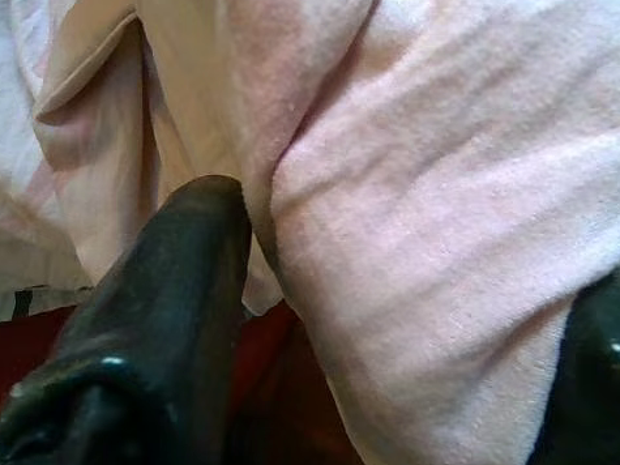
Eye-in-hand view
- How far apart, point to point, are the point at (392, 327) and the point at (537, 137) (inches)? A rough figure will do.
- Straight line: 1 in.
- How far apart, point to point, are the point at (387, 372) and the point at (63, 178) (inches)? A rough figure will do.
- Straight line: 6 in.
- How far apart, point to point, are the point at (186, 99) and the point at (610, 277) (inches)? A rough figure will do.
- Straight line: 4 in.
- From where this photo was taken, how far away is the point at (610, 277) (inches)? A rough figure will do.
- It's about 2 in away.
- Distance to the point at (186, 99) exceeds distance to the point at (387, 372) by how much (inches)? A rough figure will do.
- 2 in.
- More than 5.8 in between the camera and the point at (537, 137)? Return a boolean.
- false
